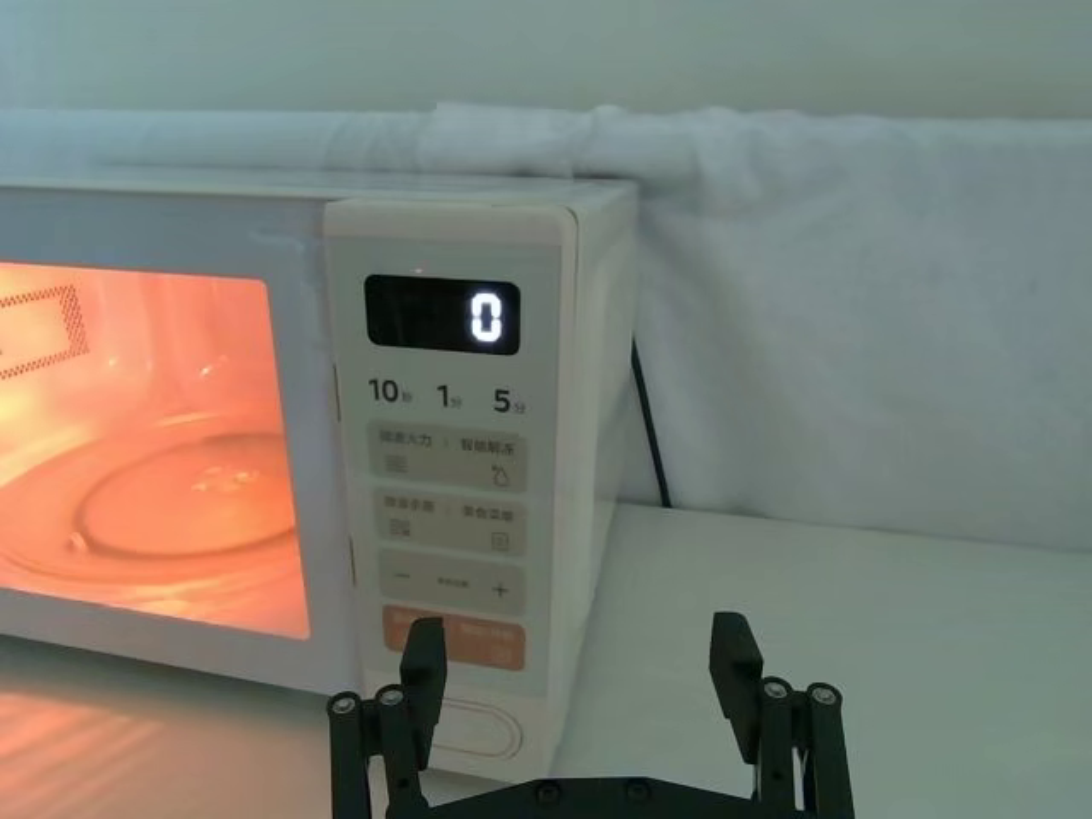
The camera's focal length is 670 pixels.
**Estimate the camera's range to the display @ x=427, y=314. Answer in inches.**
9 in.

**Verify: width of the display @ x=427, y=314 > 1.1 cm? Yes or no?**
Yes.

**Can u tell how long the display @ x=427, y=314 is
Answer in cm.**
5 cm.

